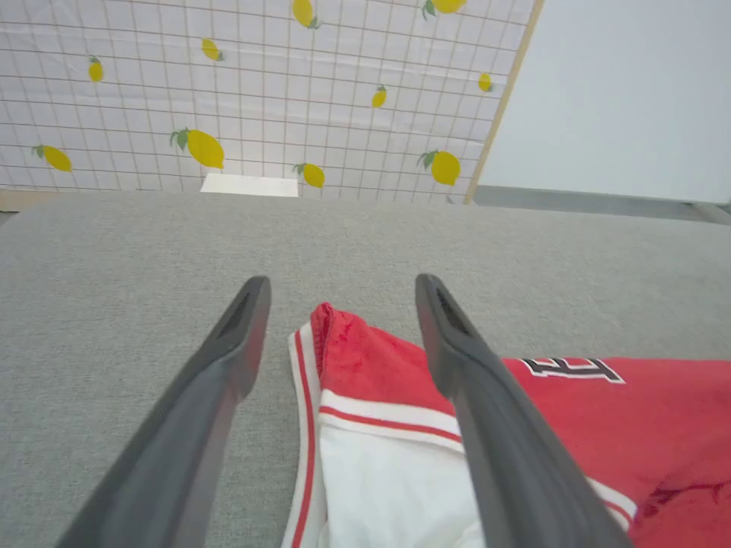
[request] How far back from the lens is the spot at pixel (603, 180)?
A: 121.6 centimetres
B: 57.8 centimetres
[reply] A
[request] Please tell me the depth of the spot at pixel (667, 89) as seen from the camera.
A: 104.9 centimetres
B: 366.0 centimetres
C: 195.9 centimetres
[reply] A
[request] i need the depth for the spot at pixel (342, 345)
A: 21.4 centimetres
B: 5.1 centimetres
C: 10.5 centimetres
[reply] A
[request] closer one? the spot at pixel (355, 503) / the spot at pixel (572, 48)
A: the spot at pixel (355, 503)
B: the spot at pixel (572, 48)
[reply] A
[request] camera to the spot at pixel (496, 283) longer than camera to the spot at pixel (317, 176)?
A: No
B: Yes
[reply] A
